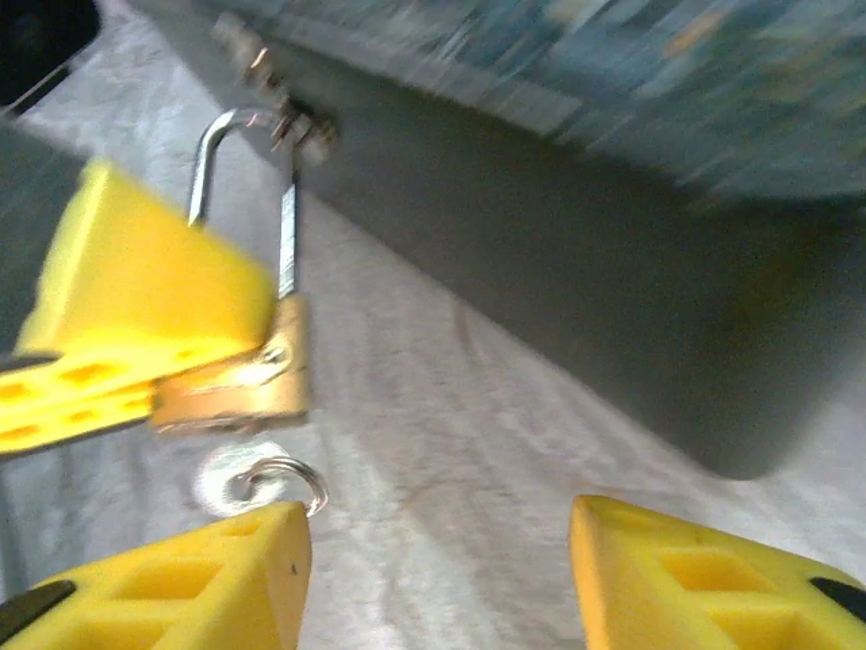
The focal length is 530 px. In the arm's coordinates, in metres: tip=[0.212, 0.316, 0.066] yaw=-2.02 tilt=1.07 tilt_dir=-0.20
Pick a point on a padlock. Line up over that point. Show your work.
Padlock: at (245, 386)
Spot straight below the gripper: (522, 565)
Gap right in the picture: about -0.031 m
Gap up in the picture: about 0.024 m
Picture right, in the arm's axes = (cos(yaw), sin(yaw)) = (cos(-2.02), sin(-2.02)) = (-0.434, -0.901)
Picture up, in the arm's axes = (-sin(yaw), cos(yaw)) = (0.901, -0.434)
Move = gap right * picture right + gap up * picture up = -0.031 * (-0.434, -0.901) + 0.024 * (0.901, -0.434) = (0.035, 0.018) m
Goal = tip + move = (0.212, 0.316) + (0.035, 0.018) = (0.247, 0.334) m
Length of the move = sqrt(0.035^2 + 0.018^2) = 0.039 m
Lined up before moving (within 0.02 m)? 0.039 >= 0.02, so no
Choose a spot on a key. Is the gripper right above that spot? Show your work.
Key: at (251, 480)
Spot straight below the gripper: (522, 565)
Gap right in the picture: about -0.089 m
Gap up in the picture: about 0.033 m
Picture right, in the arm's axes = (cos(yaw), sin(yaw)) = (cos(-2.02), sin(-2.02)) = (-0.434, -0.901)
Picture up, in the arm's axes = (-sin(yaw), cos(yaw)) = (0.901, -0.434)
Move = gap right * picture right + gap up * picture up = -0.089 * (-0.434, -0.901) + 0.033 * (0.901, -0.434) = (0.068, 0.066) m
Goal = tip + move = (0.212, 0.316) + (0.068, 0.066) = (0.280, 0.382) m
Length of the move = sqrt(0.068^2 + 0.066^2) = 0.095 m
Lined up (within 0.02 m)? 0.095 >= 0.02, so no
